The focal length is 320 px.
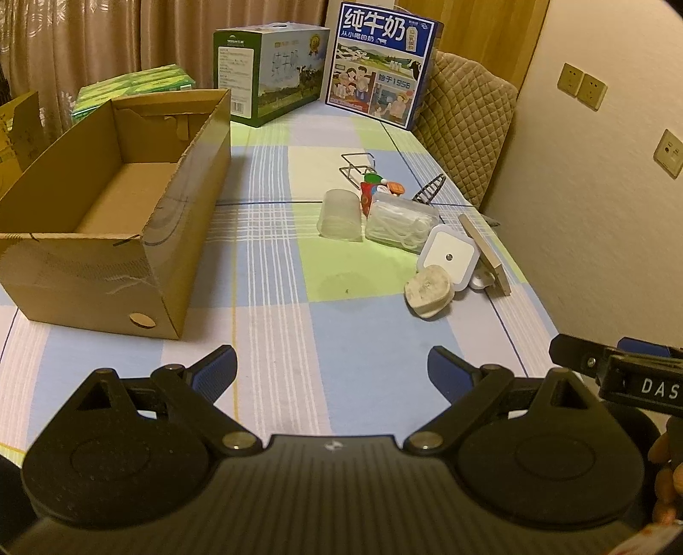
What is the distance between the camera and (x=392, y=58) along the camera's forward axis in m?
0.583

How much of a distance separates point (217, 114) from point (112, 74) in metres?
1.459

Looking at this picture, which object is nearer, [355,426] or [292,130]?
[355,426]

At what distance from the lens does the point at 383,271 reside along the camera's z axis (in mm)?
372

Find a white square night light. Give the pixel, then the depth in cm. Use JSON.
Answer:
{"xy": [448, 255], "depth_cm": 34.6}

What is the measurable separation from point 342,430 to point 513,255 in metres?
0.969

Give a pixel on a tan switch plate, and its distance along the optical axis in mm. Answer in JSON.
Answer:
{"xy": [487, 252], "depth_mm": 329}

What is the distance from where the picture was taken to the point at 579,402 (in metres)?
0.063

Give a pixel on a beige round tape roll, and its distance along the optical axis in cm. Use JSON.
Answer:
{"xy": [428, 291], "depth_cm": 31.6}

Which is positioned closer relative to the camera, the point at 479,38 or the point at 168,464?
the point at 168,464

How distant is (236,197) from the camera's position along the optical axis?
1.405 ft

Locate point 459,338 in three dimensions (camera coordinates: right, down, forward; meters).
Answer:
(0.135, 0.072, 0.319)

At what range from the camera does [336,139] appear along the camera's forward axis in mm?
596

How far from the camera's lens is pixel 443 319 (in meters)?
0.333

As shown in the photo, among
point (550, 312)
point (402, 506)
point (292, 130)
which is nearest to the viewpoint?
point (402, 506)

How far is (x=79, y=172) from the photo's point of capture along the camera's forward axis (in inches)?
12.74

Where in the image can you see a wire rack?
(357, 167)

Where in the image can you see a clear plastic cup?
[340,216]

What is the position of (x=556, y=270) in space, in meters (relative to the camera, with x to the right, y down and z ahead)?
(0.668, -0.005, 0.788)

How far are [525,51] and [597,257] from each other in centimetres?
66.8

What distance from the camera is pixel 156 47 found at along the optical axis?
40.15 inches

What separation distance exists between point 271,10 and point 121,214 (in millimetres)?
1304
